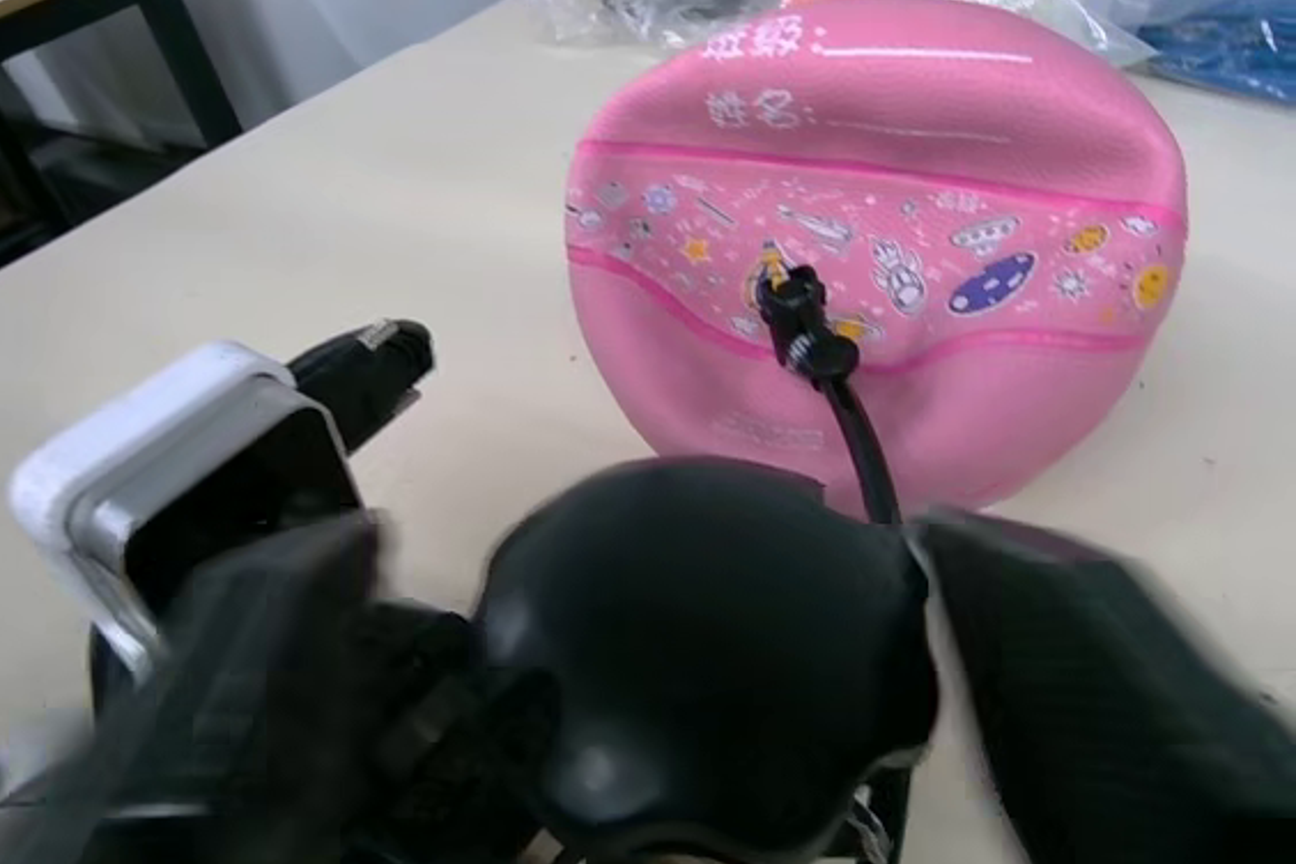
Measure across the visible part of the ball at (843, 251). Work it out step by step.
Actual size: about 16.5 cm
Endpoints: (565, 242), (1183, 264)
Size in the image = sqrt((1183 - 565)^2 + (264 - 242)^2) = 618 px
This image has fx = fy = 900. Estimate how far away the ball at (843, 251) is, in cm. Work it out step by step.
Distance = focal length * actual size / size in the image = 900 * 16.5 / 618 = 24.0 cm
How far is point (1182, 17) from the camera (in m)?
0.457
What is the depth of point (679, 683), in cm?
7.8
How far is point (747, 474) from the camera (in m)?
0.098
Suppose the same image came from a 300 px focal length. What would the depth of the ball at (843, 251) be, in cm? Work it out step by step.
Distance = focal length * actual size / size in the image = 300 * 16.5 / 618 = 8.0 cm
